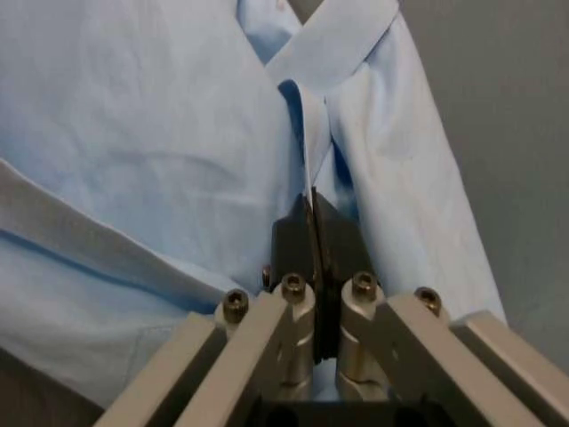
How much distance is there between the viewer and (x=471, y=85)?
414 mm

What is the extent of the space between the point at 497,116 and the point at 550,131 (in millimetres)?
65

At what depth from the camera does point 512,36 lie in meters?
0.377

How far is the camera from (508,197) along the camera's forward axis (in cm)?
44.2

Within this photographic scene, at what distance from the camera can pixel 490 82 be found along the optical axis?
1.324 ft

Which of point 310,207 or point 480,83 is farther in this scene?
point 480,83

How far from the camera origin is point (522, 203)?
0.436 metres

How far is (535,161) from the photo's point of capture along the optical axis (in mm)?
411

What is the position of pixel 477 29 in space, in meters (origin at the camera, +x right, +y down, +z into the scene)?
(0.268, -0.190, 0.390)

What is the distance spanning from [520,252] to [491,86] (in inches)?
8.20

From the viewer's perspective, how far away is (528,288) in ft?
1.531

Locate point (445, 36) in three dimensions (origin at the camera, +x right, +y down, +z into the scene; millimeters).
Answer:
(234, -192, 408)

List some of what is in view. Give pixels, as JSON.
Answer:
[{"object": "blue fabric", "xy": [307, 170]}]

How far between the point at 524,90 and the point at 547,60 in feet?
0.105

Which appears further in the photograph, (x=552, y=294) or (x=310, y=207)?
(x=552, y=294)

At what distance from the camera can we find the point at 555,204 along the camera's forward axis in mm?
418

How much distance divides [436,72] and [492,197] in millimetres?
174
